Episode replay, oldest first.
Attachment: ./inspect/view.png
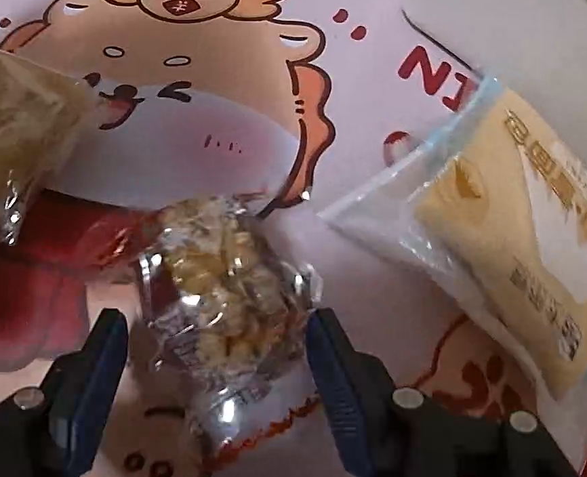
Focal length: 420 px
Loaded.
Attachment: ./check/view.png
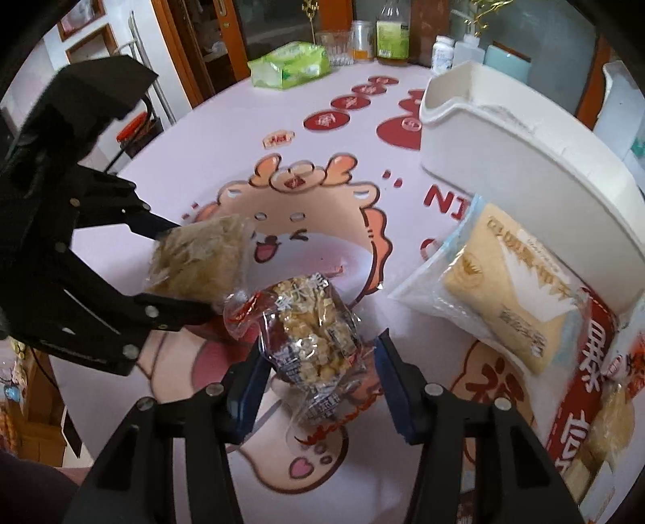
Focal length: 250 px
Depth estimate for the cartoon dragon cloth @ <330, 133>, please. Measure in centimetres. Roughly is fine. 25 cm
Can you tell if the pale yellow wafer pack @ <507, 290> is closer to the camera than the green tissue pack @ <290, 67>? yes
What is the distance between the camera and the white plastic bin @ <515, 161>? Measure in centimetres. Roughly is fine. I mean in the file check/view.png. 13 cm
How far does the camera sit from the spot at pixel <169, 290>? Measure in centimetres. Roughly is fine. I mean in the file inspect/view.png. 10 cm
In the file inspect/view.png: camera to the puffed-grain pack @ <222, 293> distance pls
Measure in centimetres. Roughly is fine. 11 cm
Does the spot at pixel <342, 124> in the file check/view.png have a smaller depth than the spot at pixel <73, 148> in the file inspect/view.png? no
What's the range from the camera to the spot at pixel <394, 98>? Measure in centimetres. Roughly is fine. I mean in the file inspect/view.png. 18 cm
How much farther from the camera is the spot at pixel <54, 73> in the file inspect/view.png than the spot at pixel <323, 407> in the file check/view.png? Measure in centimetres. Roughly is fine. 2 cm
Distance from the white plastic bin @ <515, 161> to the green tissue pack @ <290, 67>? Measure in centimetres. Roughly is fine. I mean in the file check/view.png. 40 cm
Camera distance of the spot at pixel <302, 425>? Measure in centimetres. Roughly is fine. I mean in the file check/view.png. 13 cm
